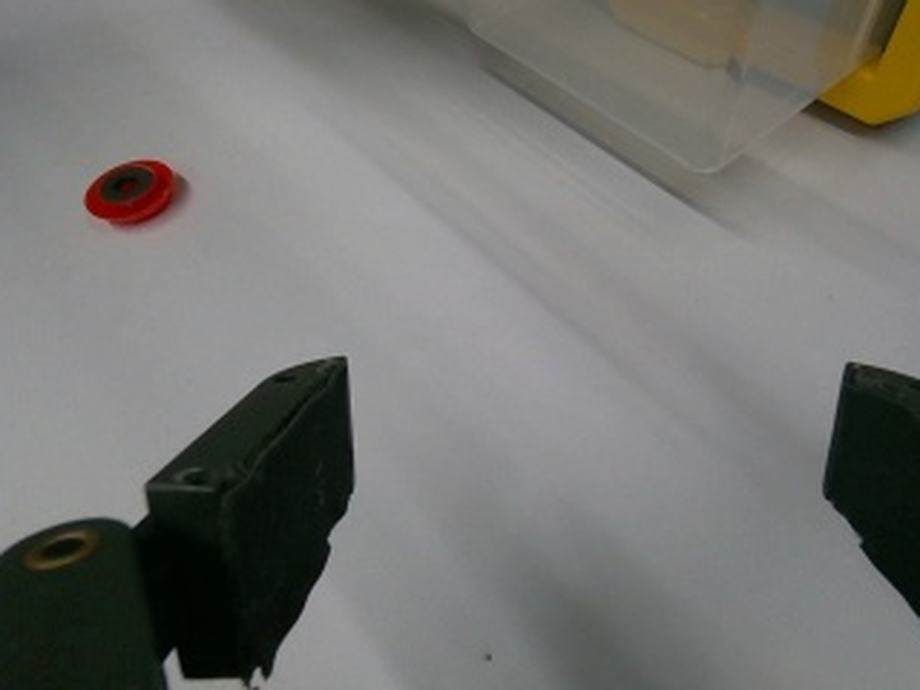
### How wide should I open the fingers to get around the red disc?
3.0 centimetres

